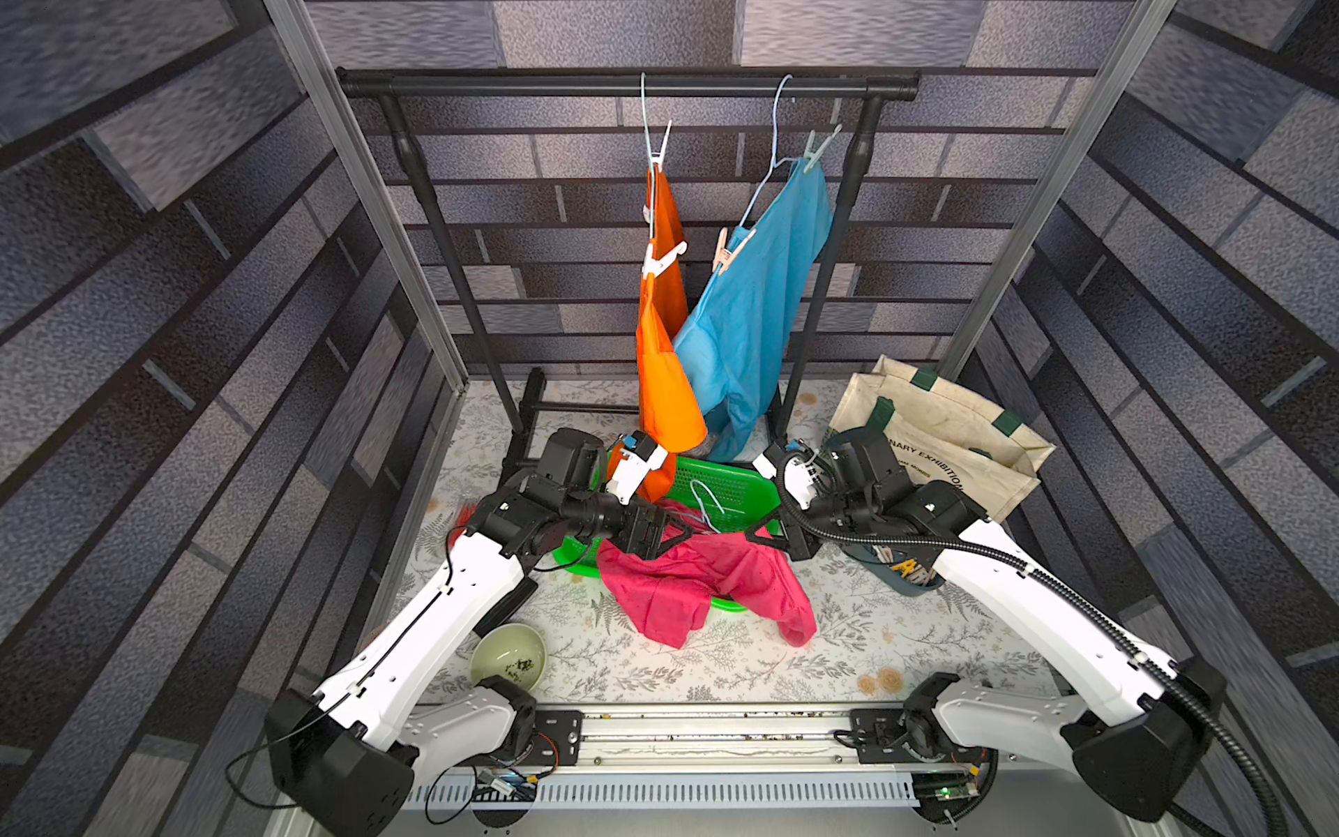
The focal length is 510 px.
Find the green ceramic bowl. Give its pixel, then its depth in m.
(503, 652), 0.817 m
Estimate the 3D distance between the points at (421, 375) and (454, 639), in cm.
81.0
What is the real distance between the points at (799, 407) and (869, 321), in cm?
25.3
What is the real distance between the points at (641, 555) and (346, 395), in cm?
59.8
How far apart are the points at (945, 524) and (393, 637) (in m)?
0.524
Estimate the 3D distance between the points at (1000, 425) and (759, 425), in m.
0.457
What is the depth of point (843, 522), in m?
0.605
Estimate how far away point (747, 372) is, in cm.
78.9
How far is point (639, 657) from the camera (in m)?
0.835
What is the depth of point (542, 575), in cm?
92.3
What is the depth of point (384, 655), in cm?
42.2
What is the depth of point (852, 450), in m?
0.574
